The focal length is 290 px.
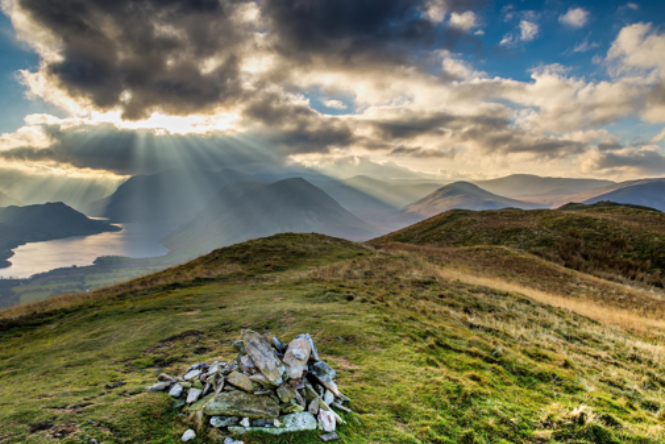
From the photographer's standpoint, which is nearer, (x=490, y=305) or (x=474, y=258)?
(x=490, y=305)

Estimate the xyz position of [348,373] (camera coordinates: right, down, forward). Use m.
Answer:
(0.35, 3.78, 7.17)

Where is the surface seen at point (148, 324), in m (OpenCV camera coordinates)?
(-7.46, 4.20, 11.32)

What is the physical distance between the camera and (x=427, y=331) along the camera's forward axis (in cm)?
1056

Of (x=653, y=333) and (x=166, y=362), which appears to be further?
(x=653, y=333)

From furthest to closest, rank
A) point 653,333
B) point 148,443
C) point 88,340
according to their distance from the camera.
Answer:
point 653,333 > point 88,340 > point 148,443

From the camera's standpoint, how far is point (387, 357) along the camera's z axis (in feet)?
26.9

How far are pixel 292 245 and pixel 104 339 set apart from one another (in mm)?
26082

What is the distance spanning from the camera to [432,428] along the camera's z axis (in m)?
5.23

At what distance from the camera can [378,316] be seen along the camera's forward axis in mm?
11793

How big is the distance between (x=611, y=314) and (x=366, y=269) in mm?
14986

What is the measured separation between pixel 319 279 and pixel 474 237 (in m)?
40.0

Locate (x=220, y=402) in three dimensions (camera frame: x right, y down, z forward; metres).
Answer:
(-1.90, 3.06, 4.76)

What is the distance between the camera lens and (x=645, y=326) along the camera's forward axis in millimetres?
16102

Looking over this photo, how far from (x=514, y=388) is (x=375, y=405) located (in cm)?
367

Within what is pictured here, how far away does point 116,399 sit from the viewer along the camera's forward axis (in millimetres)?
5149

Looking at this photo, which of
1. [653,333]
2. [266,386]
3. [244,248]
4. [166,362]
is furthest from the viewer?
[244,248]

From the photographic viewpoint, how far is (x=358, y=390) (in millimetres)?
6352

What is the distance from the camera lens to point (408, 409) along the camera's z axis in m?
5.80

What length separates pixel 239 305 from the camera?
13795mm

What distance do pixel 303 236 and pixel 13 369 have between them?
3541 cm

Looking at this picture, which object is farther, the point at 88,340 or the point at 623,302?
the point at 623,302

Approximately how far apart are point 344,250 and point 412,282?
17.1 metres
